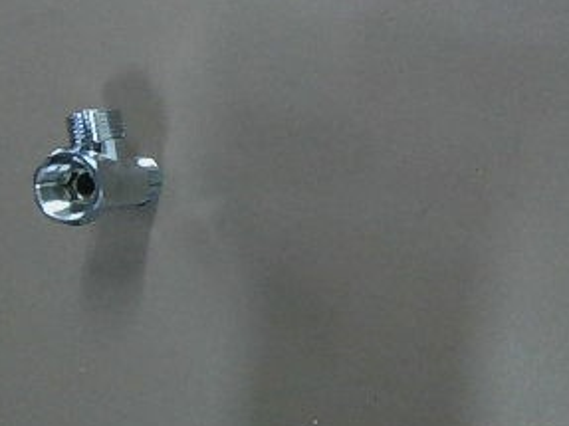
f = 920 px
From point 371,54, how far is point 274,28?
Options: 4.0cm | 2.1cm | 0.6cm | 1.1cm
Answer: 4.0cm
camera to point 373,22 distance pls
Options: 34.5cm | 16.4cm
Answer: 34.5cm
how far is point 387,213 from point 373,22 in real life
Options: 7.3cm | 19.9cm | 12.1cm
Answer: 7.3cm
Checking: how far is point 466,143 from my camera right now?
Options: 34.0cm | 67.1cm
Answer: 34.0cm
